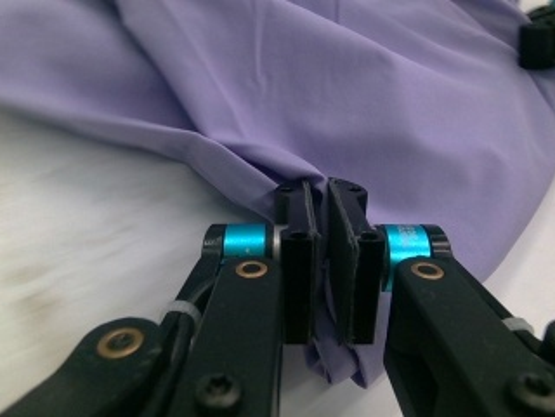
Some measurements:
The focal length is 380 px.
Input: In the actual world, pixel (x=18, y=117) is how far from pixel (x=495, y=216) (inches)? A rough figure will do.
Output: 6 inches.
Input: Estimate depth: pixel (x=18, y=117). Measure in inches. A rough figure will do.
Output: 4 inches.
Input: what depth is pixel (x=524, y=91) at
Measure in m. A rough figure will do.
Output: 0.18 meters.
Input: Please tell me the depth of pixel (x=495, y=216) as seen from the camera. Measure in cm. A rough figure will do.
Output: 13 centimeters.
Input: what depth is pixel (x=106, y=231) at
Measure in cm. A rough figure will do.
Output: 10 centimeters.
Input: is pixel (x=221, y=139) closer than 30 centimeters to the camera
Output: Yes.
